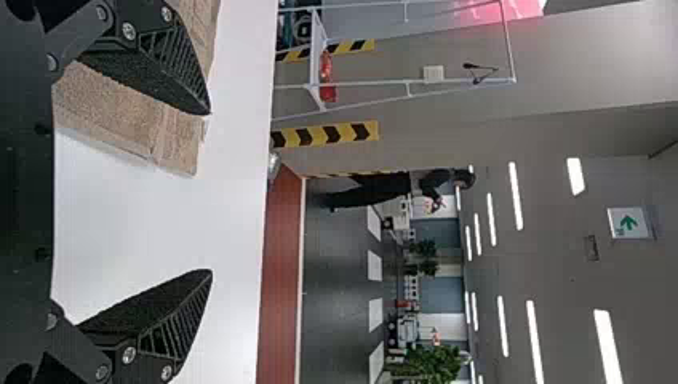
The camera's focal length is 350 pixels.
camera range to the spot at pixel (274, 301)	8.2 ft.
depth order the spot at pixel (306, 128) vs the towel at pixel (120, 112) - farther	The spot at pixel (306, 128).
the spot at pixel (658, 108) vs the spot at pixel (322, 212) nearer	The spot at pixel (658, 108).
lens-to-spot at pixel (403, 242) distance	48.2 ft.
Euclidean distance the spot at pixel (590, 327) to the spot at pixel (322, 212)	10.0 ft.
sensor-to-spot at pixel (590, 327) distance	11.7 ft.
